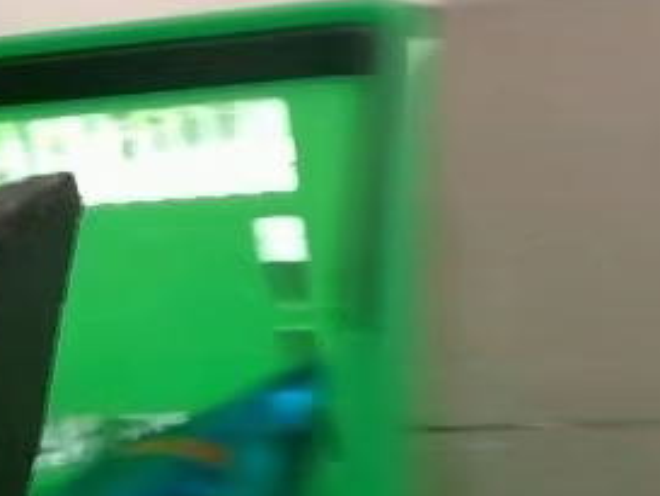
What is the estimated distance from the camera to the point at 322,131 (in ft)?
1.01

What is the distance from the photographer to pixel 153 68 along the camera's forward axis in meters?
0.30

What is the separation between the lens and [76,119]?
0.32m

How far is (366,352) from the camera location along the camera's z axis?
0.637 ft

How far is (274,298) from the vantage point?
342mm

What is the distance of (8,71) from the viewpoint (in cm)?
31.4
